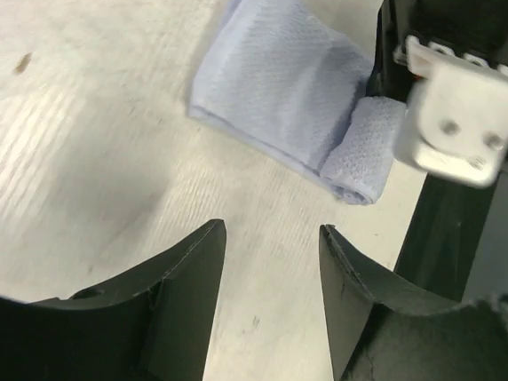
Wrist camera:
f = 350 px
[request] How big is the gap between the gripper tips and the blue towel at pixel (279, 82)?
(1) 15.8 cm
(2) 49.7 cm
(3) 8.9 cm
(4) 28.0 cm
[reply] 1
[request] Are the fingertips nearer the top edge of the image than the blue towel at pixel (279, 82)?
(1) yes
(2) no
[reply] 2
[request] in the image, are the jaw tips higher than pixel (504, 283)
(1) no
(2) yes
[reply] 2
